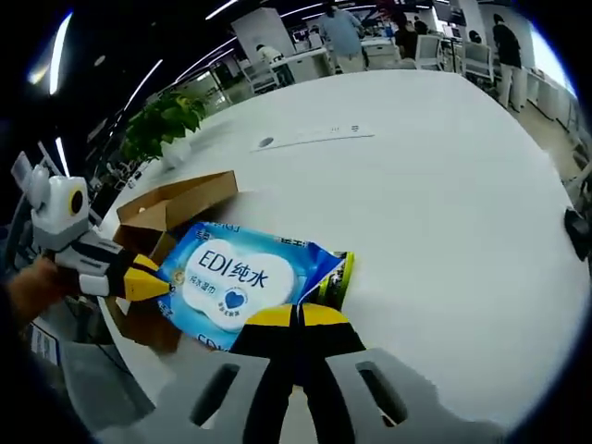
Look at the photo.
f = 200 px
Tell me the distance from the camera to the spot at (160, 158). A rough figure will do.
about 63 cm
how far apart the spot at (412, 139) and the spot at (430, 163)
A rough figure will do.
about 7 cm
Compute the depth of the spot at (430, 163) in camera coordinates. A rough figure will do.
about 24 cm
